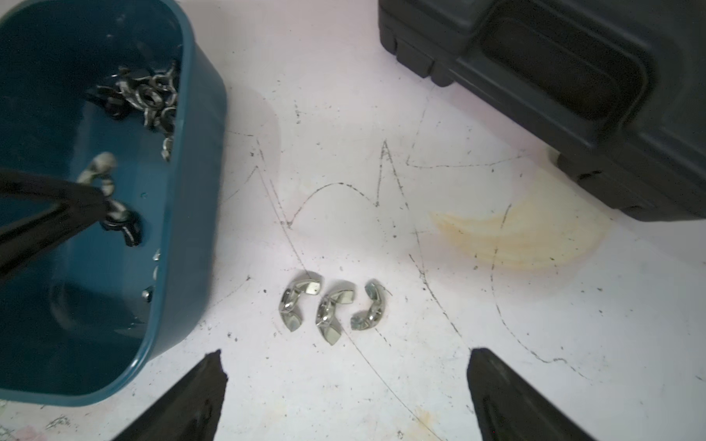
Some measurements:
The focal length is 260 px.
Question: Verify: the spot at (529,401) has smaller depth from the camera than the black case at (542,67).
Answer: Yes

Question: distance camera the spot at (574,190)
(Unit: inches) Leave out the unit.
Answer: 7.7

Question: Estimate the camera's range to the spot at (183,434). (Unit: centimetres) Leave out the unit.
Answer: 7.4

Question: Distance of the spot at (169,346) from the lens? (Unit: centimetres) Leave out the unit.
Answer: 16.6

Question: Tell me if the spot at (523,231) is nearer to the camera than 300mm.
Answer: Yes

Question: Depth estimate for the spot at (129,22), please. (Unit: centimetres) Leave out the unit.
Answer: 19.0

